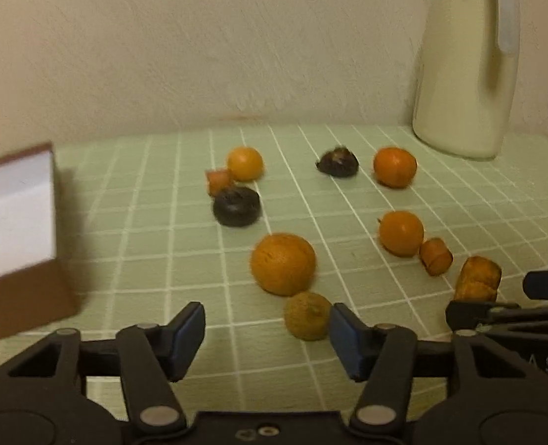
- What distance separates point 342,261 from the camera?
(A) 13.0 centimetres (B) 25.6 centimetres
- B
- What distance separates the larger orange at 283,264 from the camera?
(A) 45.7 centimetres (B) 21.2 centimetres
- B
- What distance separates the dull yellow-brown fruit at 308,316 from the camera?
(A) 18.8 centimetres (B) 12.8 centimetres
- A
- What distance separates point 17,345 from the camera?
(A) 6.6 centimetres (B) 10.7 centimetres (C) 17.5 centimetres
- C
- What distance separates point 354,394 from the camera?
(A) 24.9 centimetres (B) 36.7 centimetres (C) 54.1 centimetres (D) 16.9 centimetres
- D
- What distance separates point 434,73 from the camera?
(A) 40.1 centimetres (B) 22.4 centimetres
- A
